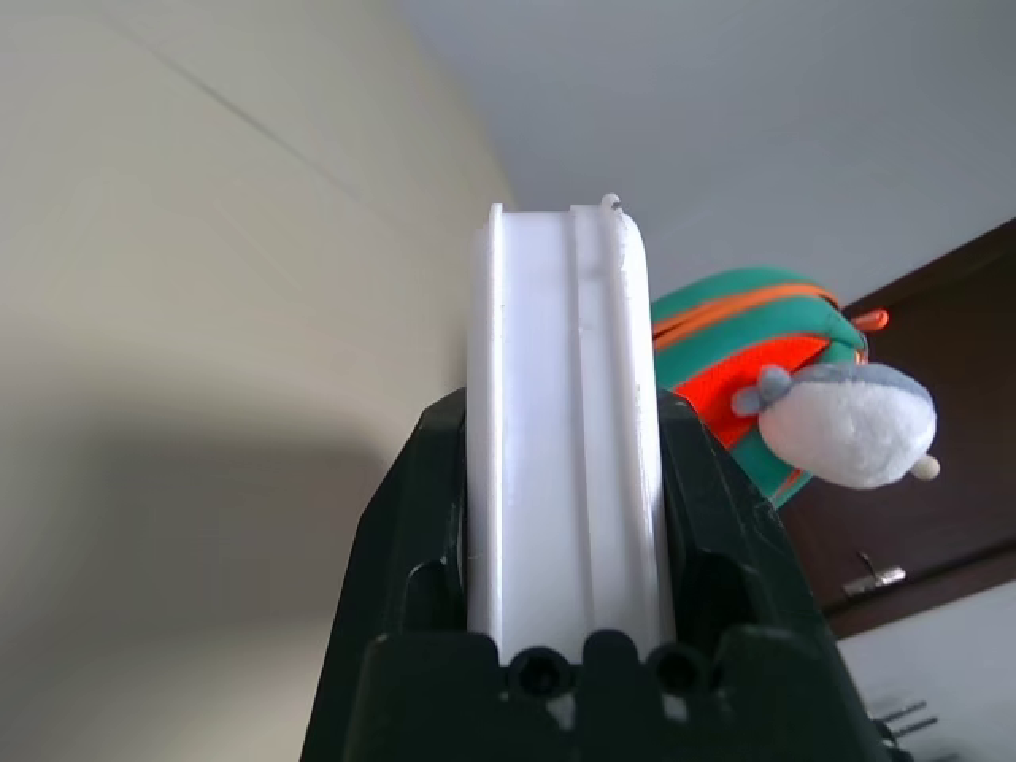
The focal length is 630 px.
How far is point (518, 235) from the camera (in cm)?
10.2
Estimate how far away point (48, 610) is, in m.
0.15
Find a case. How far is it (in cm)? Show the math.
Pixel: (564, 445)
Edge pixels: (468, 435), (657, 422)
Size in the image = sqrt((657 - 468)^2 + (435 - 422)^2) = 189 px
True size: about 2.8 cm
Depth = focal length * true size / size in the image = 630 * 2.8 / 189 = 9.3 cm
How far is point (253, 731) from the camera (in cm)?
18.4
